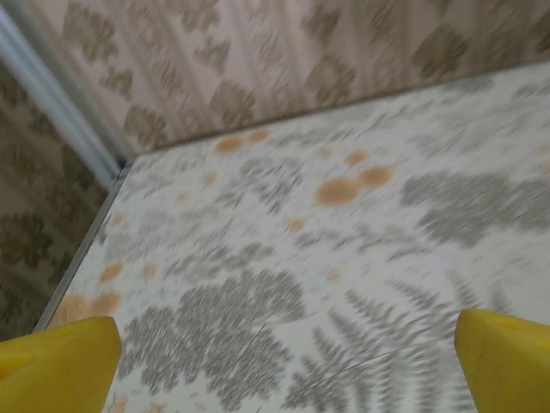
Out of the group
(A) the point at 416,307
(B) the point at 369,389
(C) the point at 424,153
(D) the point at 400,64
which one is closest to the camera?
(B) the point at 369,389

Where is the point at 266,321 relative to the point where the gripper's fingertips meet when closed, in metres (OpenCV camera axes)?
(-0.010, 0.051, 0.156)

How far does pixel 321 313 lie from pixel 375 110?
0.903ft

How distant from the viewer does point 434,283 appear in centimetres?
23.6

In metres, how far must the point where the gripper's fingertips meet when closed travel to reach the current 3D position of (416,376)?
0.148

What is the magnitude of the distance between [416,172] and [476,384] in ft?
0.854

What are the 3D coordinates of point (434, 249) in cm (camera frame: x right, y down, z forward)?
(12.0, 3.2, 25.6)

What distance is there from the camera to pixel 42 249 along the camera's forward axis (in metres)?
0.403

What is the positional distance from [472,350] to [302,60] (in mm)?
420

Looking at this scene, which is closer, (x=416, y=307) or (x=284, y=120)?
(x=416, y=307)

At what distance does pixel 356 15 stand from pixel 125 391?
0.446 m

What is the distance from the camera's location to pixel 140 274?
0.319m

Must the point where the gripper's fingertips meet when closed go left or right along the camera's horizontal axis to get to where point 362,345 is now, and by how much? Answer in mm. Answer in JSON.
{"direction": "right", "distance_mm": 54}

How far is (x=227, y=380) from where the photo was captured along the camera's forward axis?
0.741 feet

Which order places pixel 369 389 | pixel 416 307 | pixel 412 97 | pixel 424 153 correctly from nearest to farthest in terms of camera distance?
1. pixel 369 389
2. pixel 416 307
3. pixel 424 153
4. pixel 412 97

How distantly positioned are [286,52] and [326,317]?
0.339 m

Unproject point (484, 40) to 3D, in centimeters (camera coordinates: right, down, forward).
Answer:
(25.9, -20.9, 41.5)

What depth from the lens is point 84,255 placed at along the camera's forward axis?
0.364 meters

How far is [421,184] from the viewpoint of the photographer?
30.6cm

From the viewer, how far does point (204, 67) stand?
0.446 metres

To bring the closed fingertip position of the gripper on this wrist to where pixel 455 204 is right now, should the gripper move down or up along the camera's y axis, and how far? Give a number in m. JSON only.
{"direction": "up", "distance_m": 0.037}

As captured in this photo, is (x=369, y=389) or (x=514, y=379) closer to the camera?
(x=514, y=379)

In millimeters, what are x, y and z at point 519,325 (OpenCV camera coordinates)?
(57, 28, 78)

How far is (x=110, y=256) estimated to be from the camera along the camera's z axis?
1.148ft

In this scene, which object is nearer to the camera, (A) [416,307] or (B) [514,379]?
(B) [514,379]

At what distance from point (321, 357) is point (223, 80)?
14.81 inches

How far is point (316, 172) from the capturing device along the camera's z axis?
35.8 centimetres
